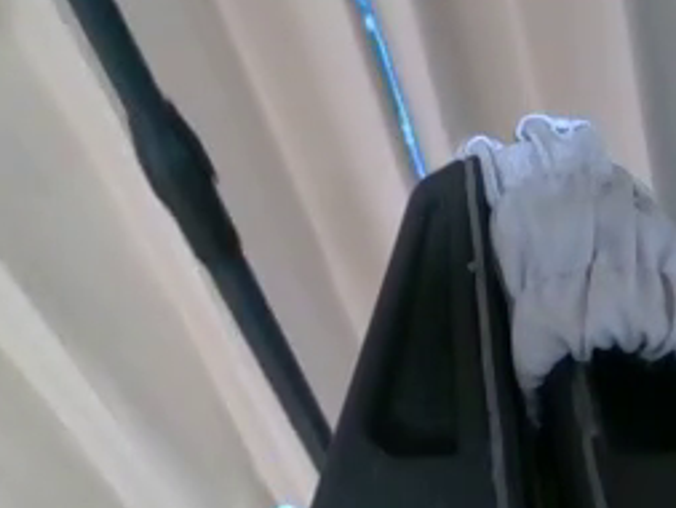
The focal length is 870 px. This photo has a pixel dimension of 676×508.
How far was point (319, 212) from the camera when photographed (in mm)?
689

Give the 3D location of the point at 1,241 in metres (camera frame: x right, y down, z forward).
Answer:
(-0.252, -0.010, 0.694)

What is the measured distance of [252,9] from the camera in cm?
56.8

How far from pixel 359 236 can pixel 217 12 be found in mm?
212

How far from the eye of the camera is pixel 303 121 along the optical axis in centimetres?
62.5

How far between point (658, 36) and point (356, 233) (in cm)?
27.3

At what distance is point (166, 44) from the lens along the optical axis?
603 millimetres

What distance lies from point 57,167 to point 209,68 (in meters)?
0.133

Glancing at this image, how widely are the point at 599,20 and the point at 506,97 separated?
9.4cm

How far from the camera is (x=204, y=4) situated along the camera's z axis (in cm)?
57.6

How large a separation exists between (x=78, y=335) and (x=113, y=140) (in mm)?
211

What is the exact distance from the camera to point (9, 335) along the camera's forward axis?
75.7 cm

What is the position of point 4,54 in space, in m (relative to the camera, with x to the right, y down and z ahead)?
(-0.212, -0.129, 0.583)

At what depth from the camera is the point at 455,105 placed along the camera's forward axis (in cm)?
62.4

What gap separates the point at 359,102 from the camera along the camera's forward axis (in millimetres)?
607

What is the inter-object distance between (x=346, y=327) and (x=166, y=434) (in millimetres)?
221

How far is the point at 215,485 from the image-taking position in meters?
0.943

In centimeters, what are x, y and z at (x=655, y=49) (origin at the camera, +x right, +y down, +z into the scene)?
(23.1, -14.8, 60.5)
